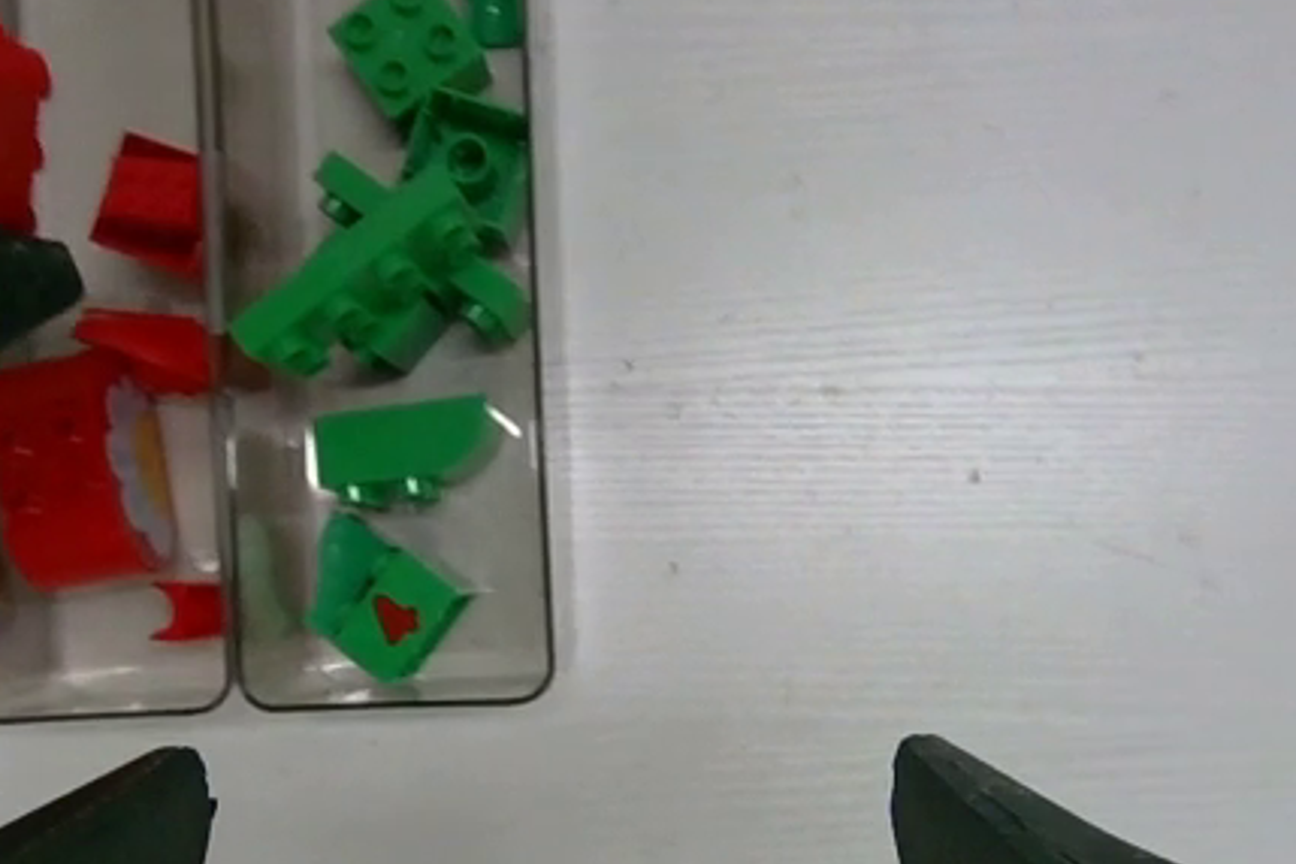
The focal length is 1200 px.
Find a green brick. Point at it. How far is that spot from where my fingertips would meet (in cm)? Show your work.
Where the fingertips would meet: pixel (547, 767), depth ≈ 14.9 cm
Green brick: pixel (406, 43), depth ≈ 32.0 cm
Ahead = object depth - fingertip depth = 32.0 - 14.9 = 17.1 cm
Right of the fingertips ≈ -4.4 cm
Down from the fingertips ≈ -17.3 cm
Distance = √(ahead² + right² + down²) = √(17.1² + (-4.4)² + (-17.3)²) = 24.7 cm
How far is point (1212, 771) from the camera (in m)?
0.330
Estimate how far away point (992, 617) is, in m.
0.334
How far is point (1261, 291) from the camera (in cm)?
32.7
